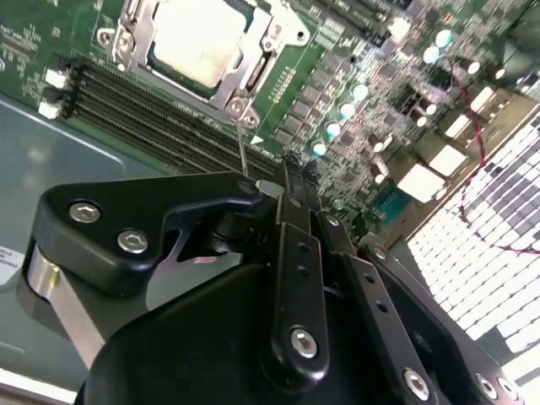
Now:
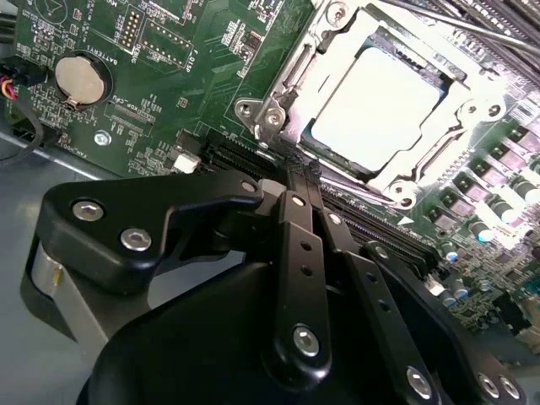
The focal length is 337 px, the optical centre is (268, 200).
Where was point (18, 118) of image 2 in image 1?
out of view
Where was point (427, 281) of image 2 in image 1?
hidden
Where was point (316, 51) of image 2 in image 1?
out of view
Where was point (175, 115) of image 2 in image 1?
[53, 43]
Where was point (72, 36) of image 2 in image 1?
out of view
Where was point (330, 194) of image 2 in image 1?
[187, 114]
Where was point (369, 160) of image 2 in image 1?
[205, 78]
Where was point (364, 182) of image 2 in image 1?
[208, 100]
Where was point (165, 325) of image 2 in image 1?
on the gripper
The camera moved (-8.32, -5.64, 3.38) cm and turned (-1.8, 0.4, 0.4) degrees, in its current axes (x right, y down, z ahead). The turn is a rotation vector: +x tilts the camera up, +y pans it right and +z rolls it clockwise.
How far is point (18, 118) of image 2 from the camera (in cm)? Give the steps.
Match in image 1: out of view, so can't triangulate
Estimated depth ≈ 15.4 cm
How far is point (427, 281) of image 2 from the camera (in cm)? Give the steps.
Match in image 1: hidden, so can't triangulate
Estimated depth ≈ 18.1 cm
